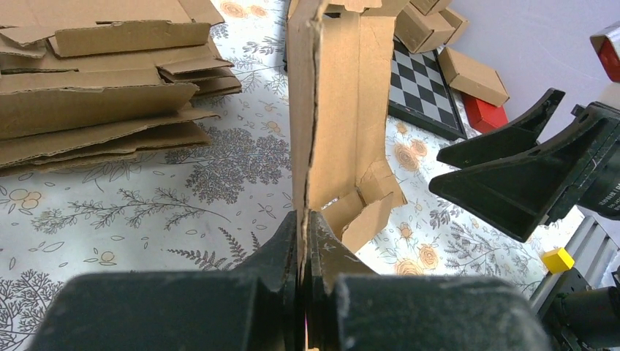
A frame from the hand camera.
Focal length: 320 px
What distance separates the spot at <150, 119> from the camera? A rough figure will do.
0.24 meters
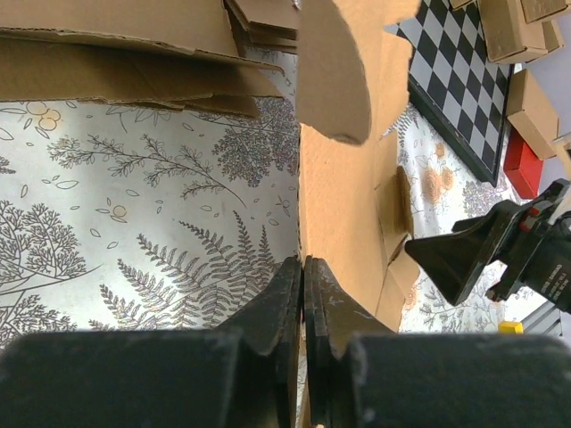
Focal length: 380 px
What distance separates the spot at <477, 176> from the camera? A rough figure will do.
0.53 meters
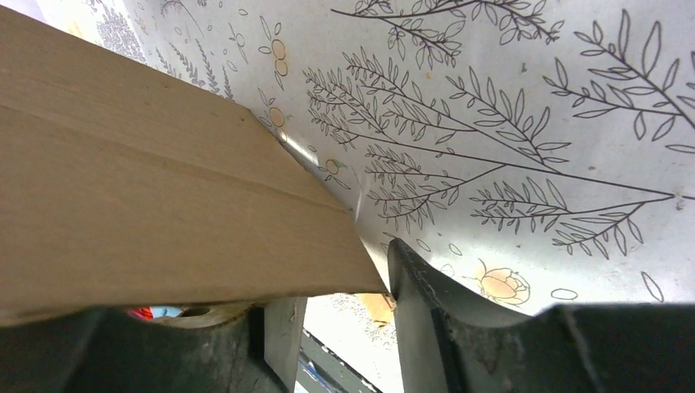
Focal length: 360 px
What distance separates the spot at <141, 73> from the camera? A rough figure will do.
0.16 meters
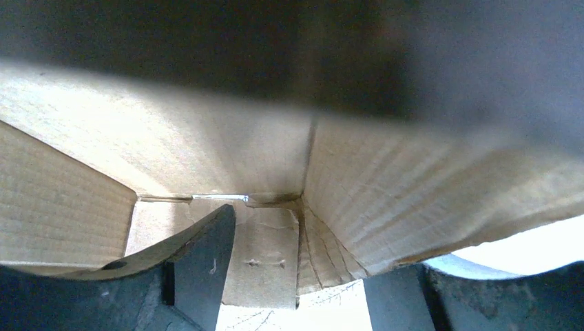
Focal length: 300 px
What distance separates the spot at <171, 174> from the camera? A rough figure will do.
0.13 meters
